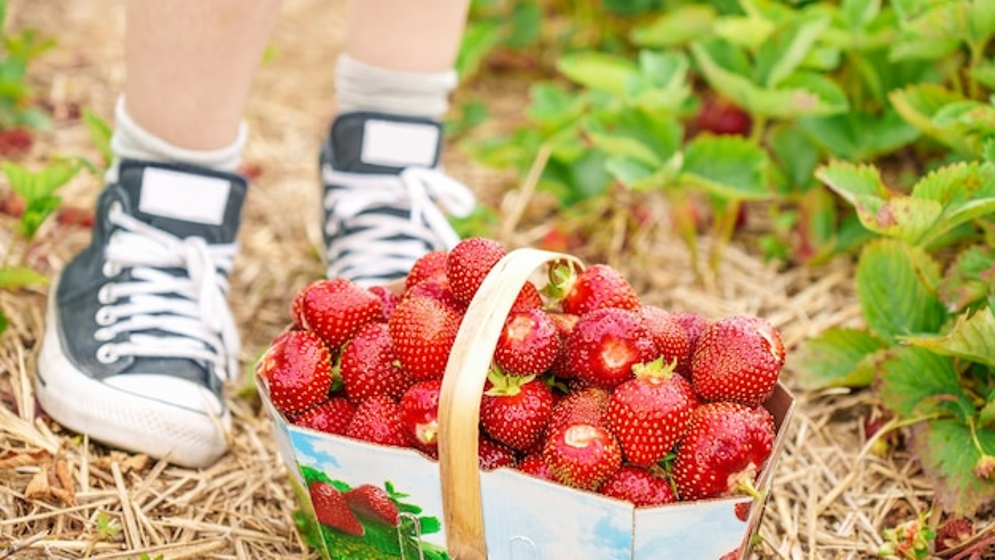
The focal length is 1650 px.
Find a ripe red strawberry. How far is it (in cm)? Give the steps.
Position in the image: (722, 451)
Edges: (679, 495), (763, 409)
Size in pixels = √((763 - 679)² + (495 - 409)²) = 120 px
True size ≈ 4.8 cm
Distance = focal length · true size / size in pixels = 1650 · 4.8 / 120 = 66.0 cm
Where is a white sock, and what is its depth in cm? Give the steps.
Position in the image: (164, 150)
Edges: (112, 140), (240, 156)
Size in pixels = √((240 - 112)² + (156 - 140)²) = 129 px
True size ≈ 6.5 cm
Distance = focal length · true size / size in pixels = 1650 · 6.5 / 129 = 83.1 cm
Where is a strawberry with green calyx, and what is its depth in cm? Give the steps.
Position in the image: (650, 412)
Edges: (630, 463), (671, 365)
Size in pixels = √((671 - 630)² + (463 - 365)²) = 106 px
True size ≈ 4.3 cm
Distance = focal length · true size / size in pixels = 1650 · 4.3 / 106 = 66.9 cm
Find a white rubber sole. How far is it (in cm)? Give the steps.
Position in the image: (131, 408)
Edges: (38, 369), (226, 447)
Size in pixels = √((226 - 38)² + (447 - 369)²) = 204 px
True size ≈ 9.9 cm
Distance = focal length · true size / size in pixels = 1650 · 9.9 / 204 = 80.1 cm
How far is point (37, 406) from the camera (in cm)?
83.1
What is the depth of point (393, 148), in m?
0.91
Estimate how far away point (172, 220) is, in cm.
83.8
